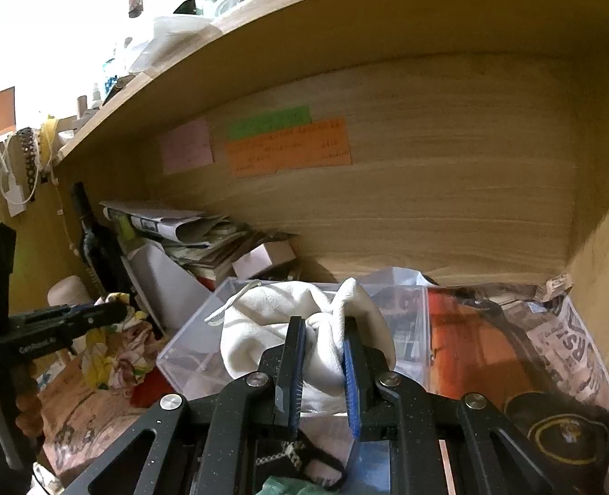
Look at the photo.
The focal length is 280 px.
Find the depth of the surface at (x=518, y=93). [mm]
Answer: 215
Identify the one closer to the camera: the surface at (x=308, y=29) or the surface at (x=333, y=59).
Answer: surface at (x=308, y=29)
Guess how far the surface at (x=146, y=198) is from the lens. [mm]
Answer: 556
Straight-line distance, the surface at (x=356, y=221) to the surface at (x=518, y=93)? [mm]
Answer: 285
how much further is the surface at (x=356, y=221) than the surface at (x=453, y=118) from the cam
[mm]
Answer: 117
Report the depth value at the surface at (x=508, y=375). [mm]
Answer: 210
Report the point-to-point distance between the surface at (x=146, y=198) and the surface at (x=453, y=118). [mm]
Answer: 608
